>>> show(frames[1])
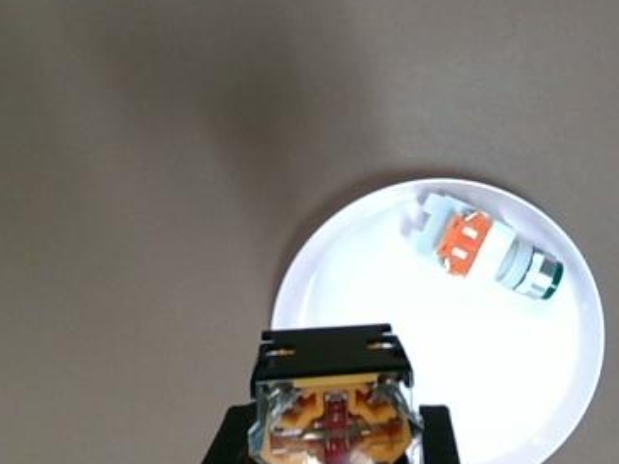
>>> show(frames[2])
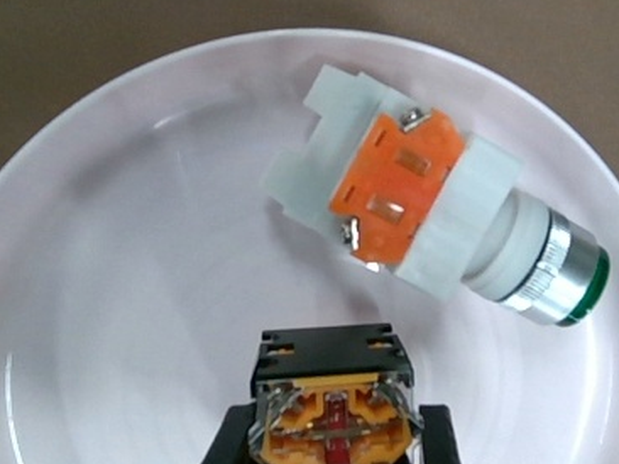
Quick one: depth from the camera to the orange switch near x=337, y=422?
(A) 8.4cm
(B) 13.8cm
(B)
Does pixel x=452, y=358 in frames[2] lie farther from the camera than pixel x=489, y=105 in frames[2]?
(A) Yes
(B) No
(A)
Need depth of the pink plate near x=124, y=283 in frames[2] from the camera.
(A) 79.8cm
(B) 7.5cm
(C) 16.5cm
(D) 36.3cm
(C)
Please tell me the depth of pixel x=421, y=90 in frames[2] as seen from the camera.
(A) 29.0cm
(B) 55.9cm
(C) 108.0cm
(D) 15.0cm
(D)
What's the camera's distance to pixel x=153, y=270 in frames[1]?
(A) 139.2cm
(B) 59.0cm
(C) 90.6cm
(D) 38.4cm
(D)
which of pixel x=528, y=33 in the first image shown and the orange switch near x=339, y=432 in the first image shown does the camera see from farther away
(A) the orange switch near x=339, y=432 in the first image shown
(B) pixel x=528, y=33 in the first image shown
(B)
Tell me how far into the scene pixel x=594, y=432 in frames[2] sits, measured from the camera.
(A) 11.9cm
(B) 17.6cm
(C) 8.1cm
(B)
